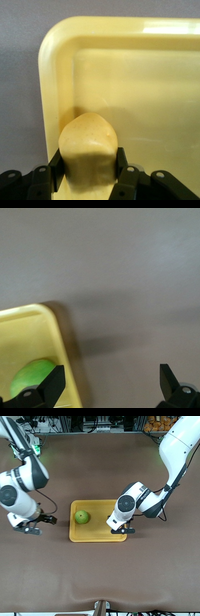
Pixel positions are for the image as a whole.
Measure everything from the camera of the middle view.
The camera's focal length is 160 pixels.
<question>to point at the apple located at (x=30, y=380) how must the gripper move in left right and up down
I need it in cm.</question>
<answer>Left by 14.9 centimeters / down by 7.7 centimeters</answer>
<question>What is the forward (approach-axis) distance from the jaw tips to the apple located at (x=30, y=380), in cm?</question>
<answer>10.5 centimeters</answer>
